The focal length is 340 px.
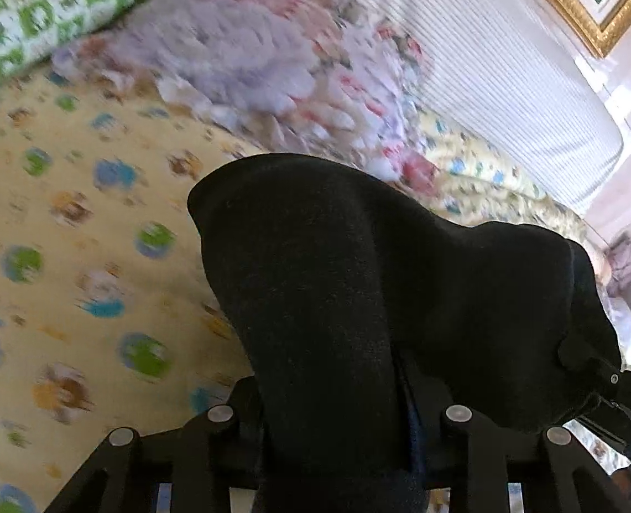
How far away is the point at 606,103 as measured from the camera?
1.923ft

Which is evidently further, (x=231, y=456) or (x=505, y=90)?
(x=505, y=90)

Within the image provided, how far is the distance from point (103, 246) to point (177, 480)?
0.168 m

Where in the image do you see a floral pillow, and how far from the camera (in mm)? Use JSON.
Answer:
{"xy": [262, 55], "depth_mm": 303}

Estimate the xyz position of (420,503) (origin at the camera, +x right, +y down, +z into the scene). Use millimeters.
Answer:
(27, 66, 70)

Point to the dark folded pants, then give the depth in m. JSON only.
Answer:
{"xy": [346, 276], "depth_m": 0.105}

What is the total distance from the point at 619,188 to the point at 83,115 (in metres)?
1.600

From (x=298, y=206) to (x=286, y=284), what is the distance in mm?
30

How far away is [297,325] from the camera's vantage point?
0.303 ft

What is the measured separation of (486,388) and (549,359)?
0.164ft

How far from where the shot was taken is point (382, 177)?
1.254 feet

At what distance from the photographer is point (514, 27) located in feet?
1.415

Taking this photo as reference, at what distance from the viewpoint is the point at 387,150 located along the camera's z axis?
14.76 inches

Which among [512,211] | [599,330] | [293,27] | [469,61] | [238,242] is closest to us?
[238,242]

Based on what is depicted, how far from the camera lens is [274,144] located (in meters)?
0.312

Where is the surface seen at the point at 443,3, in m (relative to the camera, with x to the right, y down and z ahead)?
(0.192, -0.398, 0.398)

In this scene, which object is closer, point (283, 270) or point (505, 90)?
point (283, 270)

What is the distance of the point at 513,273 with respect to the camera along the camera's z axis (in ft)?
0.506

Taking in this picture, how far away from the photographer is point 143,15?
0.888 feet

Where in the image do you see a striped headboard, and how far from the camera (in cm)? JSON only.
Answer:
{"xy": [456, 27], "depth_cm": 43.0}

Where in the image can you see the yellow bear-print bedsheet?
[42, 248]
